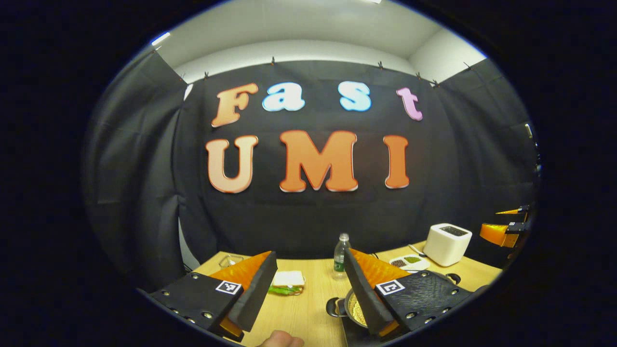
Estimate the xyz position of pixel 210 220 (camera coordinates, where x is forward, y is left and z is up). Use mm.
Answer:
(709, 542, -286)

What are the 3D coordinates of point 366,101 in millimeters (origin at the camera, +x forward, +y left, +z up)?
(682, -308, 440)

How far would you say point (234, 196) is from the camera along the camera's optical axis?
0.690 metres

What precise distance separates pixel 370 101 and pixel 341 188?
539 millimetres

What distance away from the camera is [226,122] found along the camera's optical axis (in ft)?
2.359

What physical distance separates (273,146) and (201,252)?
843 millimetres

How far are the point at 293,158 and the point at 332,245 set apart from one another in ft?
1.636

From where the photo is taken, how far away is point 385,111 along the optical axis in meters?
0.668

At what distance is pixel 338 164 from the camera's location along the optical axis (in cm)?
66.3

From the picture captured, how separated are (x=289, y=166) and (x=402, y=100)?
0.776 meters

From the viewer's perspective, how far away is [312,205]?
2.174ft

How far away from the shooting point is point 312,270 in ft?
1.748

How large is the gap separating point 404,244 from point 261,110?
3.773 feet

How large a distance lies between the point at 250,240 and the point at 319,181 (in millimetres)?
477

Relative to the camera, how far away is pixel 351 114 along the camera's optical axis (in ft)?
2.234

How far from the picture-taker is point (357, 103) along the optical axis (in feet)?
2.250

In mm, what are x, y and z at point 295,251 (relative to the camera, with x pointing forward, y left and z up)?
(673, 61, -423)

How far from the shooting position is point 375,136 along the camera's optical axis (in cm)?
66.5
